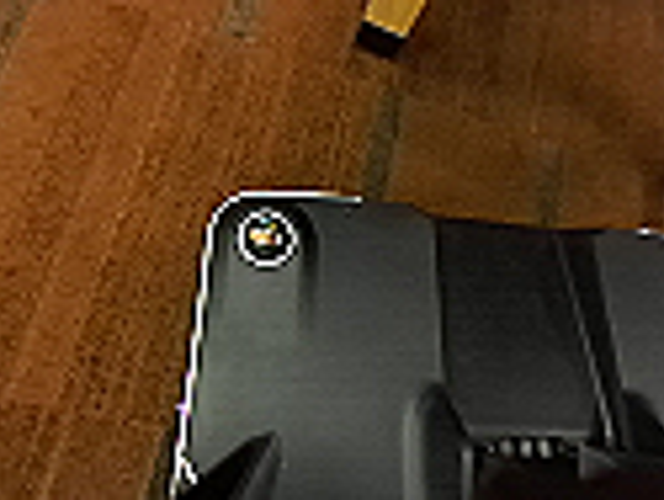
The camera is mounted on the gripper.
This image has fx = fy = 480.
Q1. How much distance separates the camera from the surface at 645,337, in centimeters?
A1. 49.0 centimeters

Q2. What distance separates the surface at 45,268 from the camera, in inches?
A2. 26.9 inches

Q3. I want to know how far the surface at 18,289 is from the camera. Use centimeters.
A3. 67.2 centimeters

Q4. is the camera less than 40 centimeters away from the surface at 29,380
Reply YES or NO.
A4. NO

